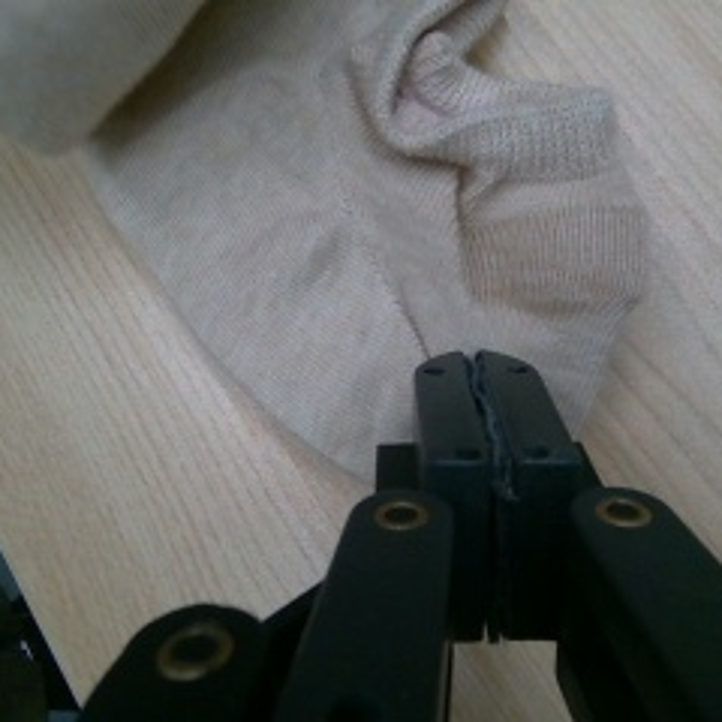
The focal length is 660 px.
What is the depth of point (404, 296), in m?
0.10
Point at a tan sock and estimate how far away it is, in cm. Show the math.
Location: (374, 203)
Opposite edges: (241, 381), (512, 83)
Span in pixels = sqrt((512 - 241)**2 + (381 - 83)**2) = 403 px
Physical span ~ 7.0 cm
Distance from the camera = focal length * physical span / span in pixels = 660 * 7.0 / 403 = 11.5 cm
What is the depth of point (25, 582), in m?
0.12
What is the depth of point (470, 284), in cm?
10.2
